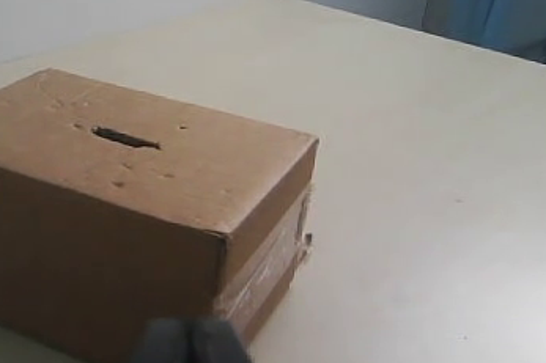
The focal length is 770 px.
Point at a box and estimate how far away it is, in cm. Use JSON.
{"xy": [82, 211], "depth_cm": 37.4}
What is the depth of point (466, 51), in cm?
91.9
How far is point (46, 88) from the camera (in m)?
0.48
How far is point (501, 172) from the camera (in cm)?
64.8
